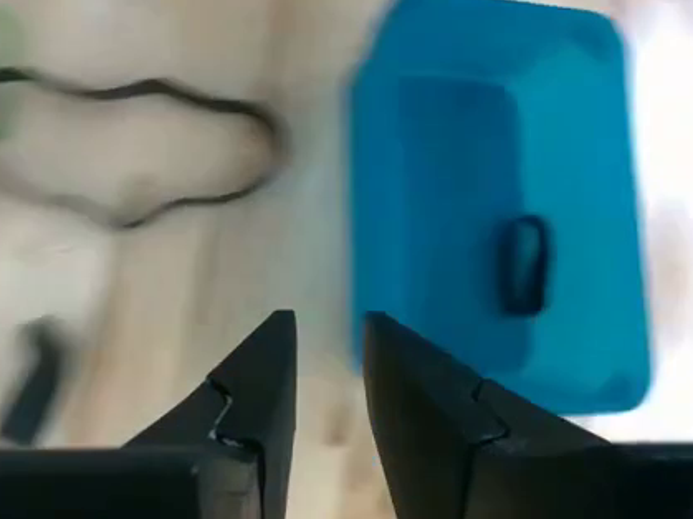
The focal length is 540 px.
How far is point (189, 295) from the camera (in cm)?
26.0
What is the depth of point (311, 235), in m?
0.28
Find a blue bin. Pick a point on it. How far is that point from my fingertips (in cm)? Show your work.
Where the fingertips would meet: at (342, 339), depth ≈ 10.9 cm
Blue bin: at (493, 126), depth ≈ 31.1 cm
Forward = object depth − fingertip depth = 31.1 − 10.9 = 20.2 cm
Right of the fingertips ≈ 10.8 cm
Down from the fingertips ≈ -8.9 cm
Total distance = √(forward² + right² + down²) = √(20.2² + 10.8² + (-8.9)²) = 24.6 cm
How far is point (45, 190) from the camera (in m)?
0.25
